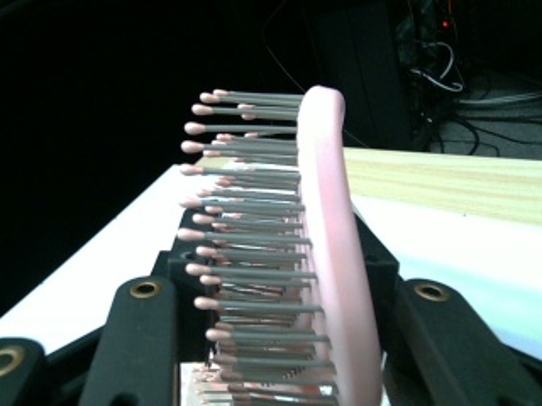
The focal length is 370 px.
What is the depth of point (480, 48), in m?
1.383
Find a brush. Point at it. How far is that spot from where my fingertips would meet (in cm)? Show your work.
Where the fingertips would meet: pixel (258, 224), depth ≈ 11.2 cm
Brush: pixel (310, 320), depth ≈ 7.2 cm
Forward = object depth - fingertip depth = 7.2 - 11.2 = -4.0 cm
Right of the fingertips ≈ 0.7 cm
Down from the fingertips ≈ 1.7 cm
Total distance = √(forward² + right² + down²) = √((-4.0)² + 0.7² + 1.7²) = 4.4 cm
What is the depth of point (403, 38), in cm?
119.7
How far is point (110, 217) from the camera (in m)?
1.058
